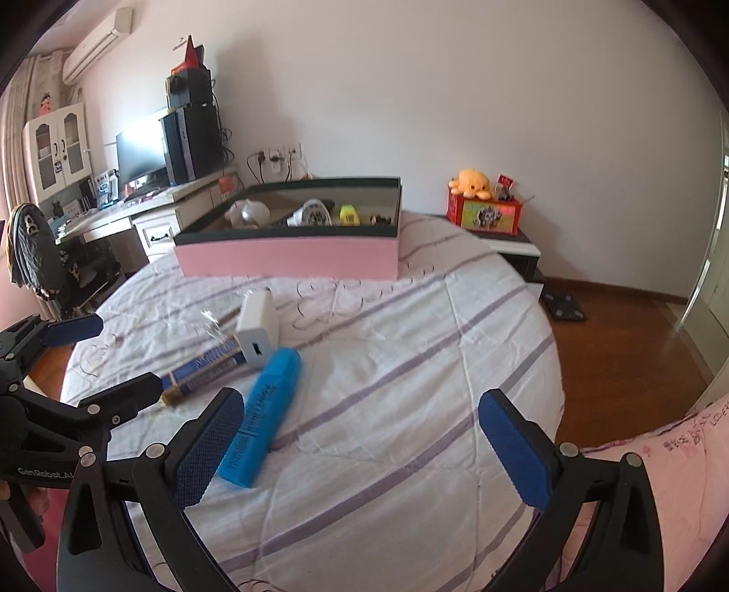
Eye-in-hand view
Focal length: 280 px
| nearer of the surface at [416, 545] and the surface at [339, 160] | surface at [416, 545] |
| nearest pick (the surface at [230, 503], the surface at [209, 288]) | surface at [230, 503] |
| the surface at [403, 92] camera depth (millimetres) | 990 |
